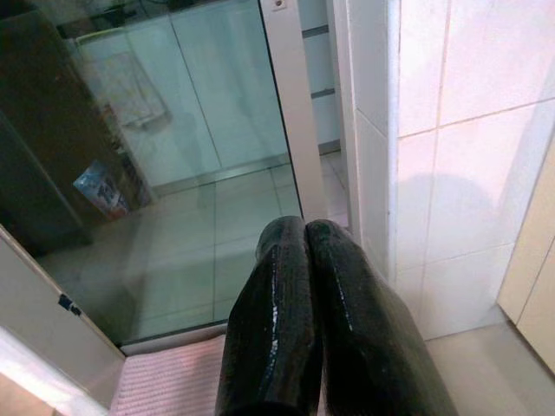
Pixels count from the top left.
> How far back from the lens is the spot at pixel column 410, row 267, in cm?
60.4 cm
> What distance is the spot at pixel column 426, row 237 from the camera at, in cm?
56.5 cm
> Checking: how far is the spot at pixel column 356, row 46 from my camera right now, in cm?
45.4 cm
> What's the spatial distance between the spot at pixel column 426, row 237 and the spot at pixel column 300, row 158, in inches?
9.6 in
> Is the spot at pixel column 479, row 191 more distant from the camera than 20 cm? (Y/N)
Y
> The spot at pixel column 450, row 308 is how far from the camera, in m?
0.700 m
